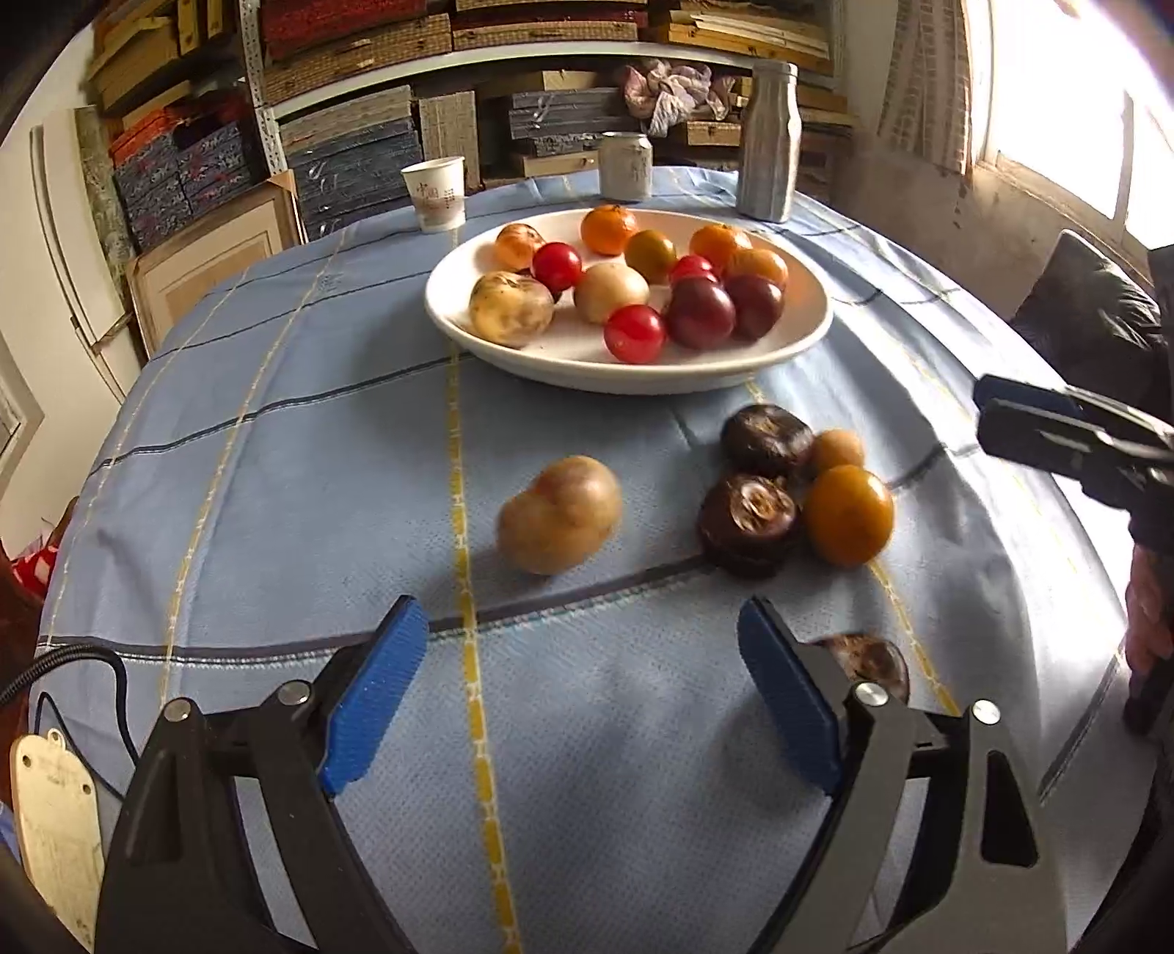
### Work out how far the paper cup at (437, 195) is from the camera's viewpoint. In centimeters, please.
40.5 cm

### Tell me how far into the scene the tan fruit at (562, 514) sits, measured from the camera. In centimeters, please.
13.7 cm

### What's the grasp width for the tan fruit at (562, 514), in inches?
1.2 in

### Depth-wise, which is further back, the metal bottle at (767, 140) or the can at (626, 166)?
the can

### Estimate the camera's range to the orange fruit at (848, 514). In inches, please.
5.3 in

